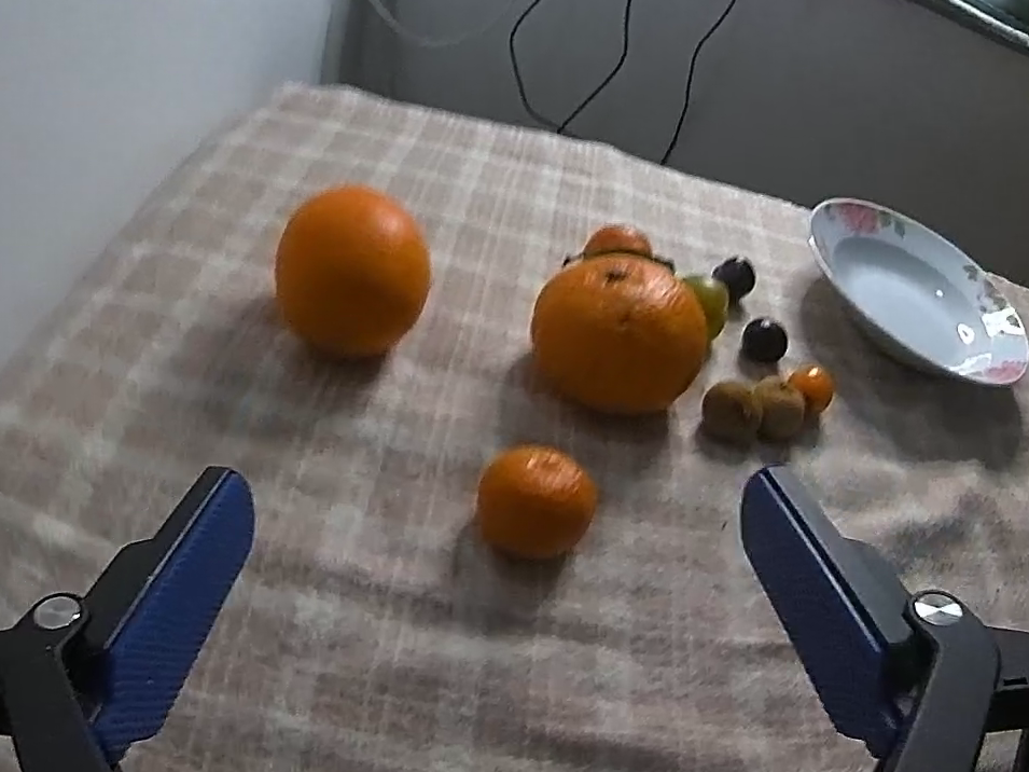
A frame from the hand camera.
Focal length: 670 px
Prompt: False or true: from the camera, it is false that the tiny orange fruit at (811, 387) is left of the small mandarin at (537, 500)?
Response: True

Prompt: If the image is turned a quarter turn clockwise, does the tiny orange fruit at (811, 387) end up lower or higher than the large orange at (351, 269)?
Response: Lower

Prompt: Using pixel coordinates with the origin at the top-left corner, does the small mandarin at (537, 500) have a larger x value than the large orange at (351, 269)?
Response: Yes

